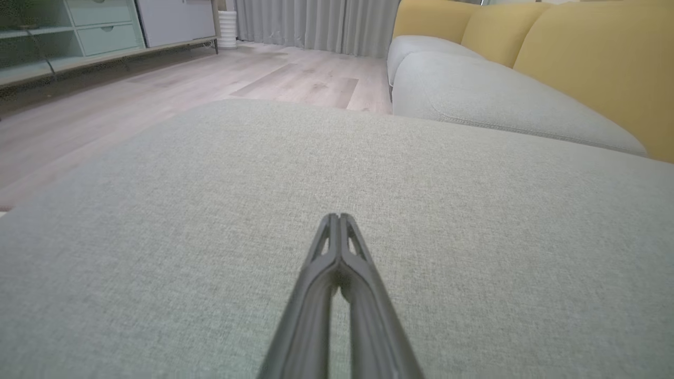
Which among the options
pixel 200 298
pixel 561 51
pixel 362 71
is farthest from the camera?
pixel 362 71

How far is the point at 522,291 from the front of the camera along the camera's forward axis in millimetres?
163

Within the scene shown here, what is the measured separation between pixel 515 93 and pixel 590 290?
714 mm

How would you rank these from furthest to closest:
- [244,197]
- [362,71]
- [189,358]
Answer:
1. [362,71]
2. [244,197]
3. [189,358]

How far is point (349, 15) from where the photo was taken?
120.00 inches

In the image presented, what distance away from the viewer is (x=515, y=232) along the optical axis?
0.202m

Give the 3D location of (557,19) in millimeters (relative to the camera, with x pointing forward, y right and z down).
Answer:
(1063, 963, -795)

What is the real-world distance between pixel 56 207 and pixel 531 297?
35.5 cm

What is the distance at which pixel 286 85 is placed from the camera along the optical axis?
1.843 metres

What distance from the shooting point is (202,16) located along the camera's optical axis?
2160mm

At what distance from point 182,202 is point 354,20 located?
3.628 m

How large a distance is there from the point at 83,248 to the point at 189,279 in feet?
0.275

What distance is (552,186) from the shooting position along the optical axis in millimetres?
258

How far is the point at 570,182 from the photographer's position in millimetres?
267

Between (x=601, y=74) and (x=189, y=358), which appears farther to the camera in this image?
(x=601, y=74)

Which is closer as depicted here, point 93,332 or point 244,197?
point 93,332

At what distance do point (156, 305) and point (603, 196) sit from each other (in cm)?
39.7

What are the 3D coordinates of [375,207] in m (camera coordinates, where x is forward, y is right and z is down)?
(0.214, 0.032, 0.005)

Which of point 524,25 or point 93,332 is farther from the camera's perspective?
point 524,25

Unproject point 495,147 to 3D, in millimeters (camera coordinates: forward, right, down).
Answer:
(327, 204, -70)

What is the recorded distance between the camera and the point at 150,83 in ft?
5.266

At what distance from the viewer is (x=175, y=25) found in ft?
6.210

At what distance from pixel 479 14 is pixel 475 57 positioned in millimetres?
891
